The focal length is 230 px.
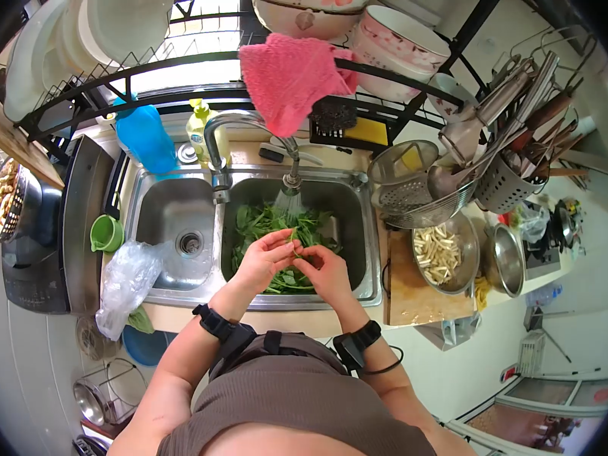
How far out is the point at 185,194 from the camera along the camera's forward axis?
2.360 feet

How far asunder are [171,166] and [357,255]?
0.630m

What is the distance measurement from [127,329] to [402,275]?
4.524 feet

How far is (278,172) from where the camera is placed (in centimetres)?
69.5

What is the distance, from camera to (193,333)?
321 millimetres

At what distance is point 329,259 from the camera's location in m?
0.421

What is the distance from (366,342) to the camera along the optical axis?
360mm

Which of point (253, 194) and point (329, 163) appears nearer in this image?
point (329, 163)

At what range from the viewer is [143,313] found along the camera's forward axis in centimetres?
49.8

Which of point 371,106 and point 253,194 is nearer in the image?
point 371,106

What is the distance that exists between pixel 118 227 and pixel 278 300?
50.7 cm

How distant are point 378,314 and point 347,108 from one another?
0.552 meters

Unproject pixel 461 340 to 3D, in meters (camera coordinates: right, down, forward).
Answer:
(0.664, 0.465, 0.734)

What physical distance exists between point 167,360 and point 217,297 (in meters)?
0.142

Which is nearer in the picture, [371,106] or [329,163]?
[371,106]

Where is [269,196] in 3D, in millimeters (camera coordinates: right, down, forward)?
(-124, -114, 840)

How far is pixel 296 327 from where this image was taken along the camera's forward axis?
525 millimetres

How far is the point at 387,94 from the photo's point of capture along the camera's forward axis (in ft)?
0.762

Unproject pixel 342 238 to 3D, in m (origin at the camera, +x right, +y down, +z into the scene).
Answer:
(0.135, 0.035, 0.808)

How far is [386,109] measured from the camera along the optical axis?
1.714 feet

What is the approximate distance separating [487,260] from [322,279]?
2.394ft
